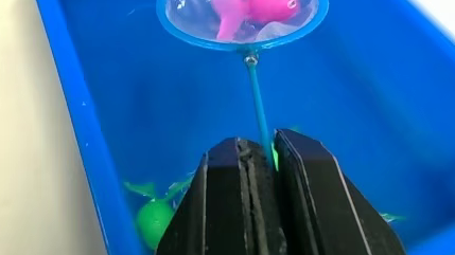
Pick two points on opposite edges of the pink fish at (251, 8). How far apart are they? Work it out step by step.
Real size ≈ 3.7 cm
Edges: (216, 14), (298, 2)
Apparent size = √((298 − 216)² + (14 − 2)²) = 83 px
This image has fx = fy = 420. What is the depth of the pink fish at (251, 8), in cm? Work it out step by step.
Depth = focal length × real size ÷ apparent size = 420 × 3.7 ÷ 83 = 18.7 cm
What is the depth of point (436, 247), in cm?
15.4
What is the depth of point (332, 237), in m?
0.060
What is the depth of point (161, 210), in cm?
20.7
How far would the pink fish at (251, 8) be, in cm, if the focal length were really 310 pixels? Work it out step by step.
Depth = focal length × real size ÷ apparent size = 310 × 3.7 ÷ 83 = 13.8 cm
